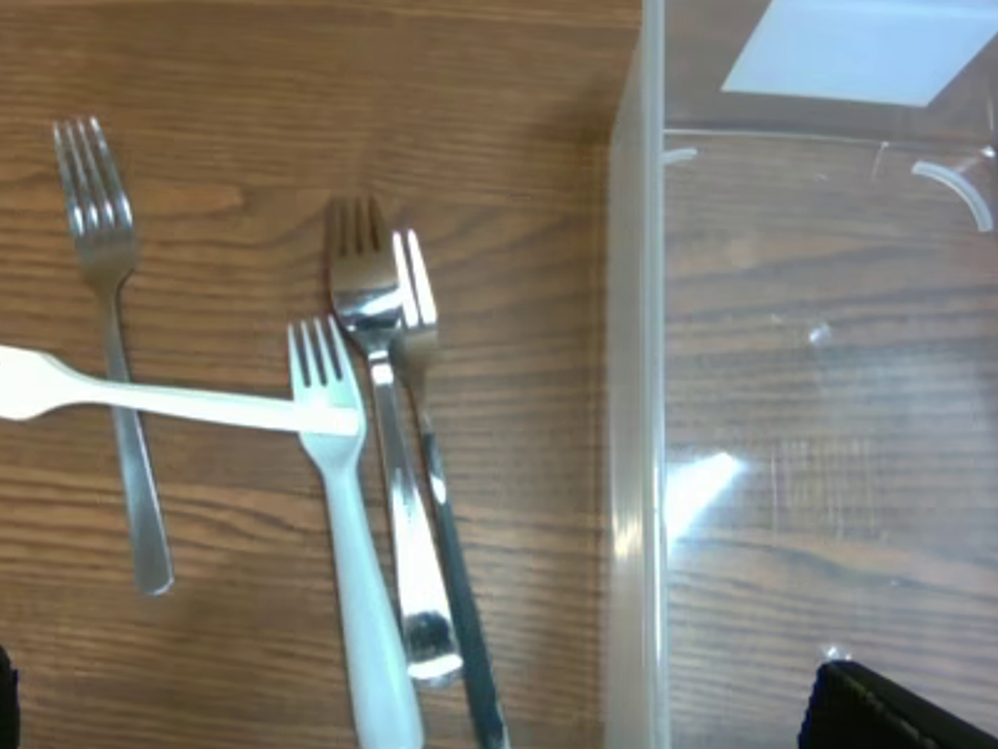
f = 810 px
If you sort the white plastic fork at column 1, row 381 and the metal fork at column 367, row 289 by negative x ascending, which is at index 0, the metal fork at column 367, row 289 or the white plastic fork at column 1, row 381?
the metal fork
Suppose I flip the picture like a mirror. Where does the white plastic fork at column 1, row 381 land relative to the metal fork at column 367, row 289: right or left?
right
